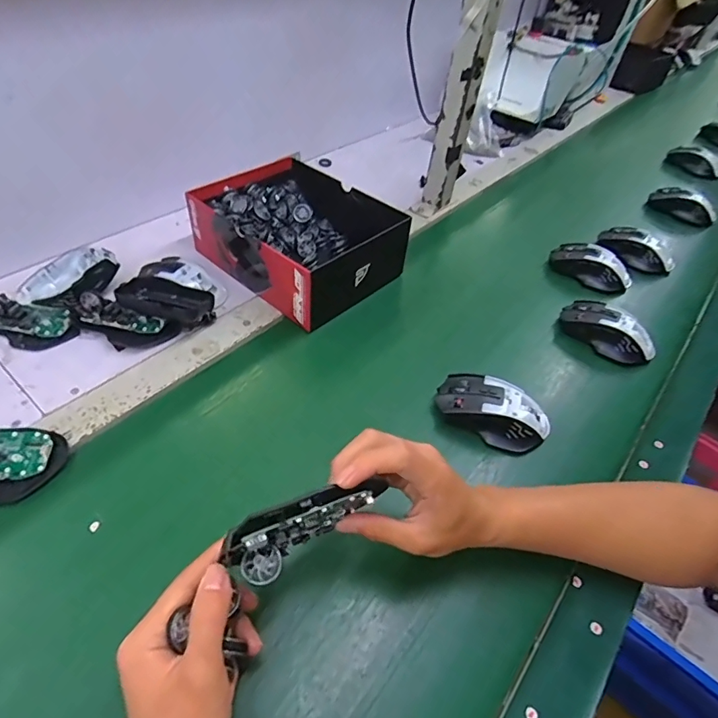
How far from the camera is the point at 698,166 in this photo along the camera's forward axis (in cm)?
100.7

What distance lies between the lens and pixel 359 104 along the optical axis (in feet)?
3.102

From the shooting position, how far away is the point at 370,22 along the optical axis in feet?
2.624

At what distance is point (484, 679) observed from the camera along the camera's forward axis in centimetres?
34.3

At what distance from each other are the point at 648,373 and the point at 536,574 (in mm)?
312

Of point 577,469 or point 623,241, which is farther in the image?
point 623,241

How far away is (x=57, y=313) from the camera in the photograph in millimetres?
531

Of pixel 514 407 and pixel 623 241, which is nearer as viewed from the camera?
pixel 514 407

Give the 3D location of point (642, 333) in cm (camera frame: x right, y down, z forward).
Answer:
(35.3, -3.2, 57.8)

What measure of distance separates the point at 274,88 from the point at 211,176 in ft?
0.740

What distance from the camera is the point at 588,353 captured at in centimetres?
58.3

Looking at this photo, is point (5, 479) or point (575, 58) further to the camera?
point (575, 58)

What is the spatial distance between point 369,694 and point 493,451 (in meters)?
0.244

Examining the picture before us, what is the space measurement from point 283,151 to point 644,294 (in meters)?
0.778

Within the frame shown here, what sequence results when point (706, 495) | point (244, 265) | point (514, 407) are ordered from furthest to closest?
point (244, 265) → point (514, 407) → point (706, 495)

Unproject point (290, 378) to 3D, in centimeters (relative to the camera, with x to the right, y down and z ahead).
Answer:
(-7.7, 2.3, 51.8)

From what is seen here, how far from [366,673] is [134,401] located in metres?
0.328

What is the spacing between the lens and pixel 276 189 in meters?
0.690

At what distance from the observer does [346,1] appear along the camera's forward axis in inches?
30.83

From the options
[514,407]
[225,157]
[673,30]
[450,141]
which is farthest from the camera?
[673,30]

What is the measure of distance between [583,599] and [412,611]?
5.59 inches

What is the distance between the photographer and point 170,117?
3.044ft

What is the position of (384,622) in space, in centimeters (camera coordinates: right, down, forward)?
(1.9, 20.1, 34.9)
